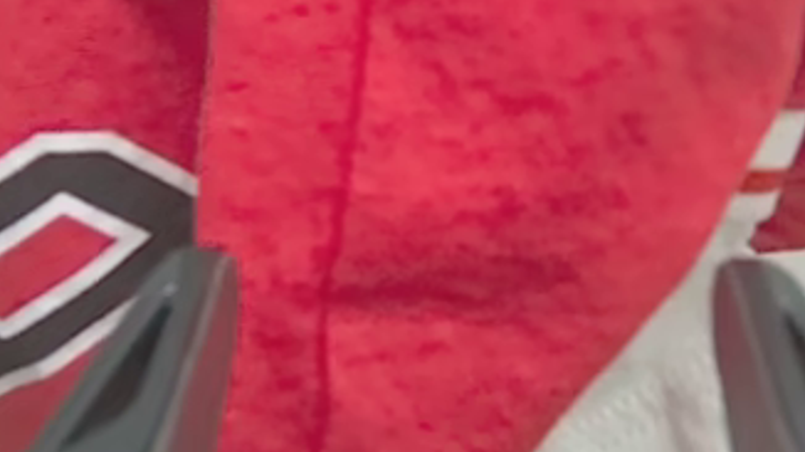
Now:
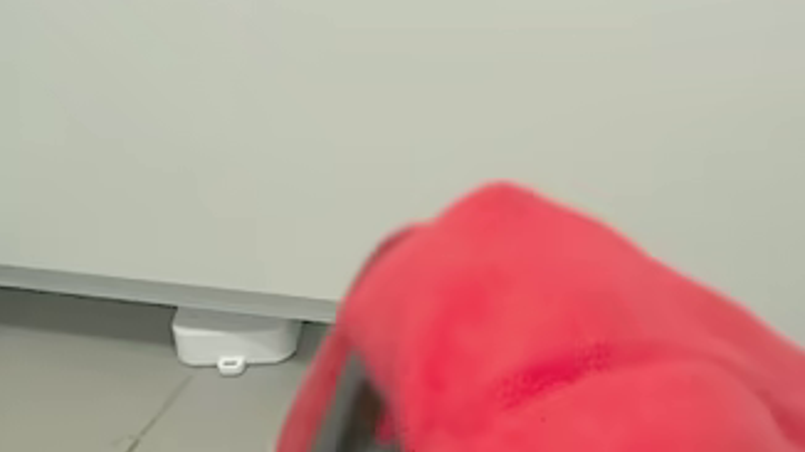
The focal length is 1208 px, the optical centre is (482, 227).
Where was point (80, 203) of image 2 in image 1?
hidden
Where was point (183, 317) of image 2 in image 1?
hidden
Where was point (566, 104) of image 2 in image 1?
hidden
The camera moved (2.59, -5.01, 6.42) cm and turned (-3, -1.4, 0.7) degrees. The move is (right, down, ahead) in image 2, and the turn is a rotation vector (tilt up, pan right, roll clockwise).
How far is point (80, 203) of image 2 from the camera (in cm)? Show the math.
Match in image 1: hidden, so can't triangulate
Depth ≈ 85.3 cm
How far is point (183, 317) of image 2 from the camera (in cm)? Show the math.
Match in image 1: hidden, so can't triangulate
Depth ≈ 91.5 cm
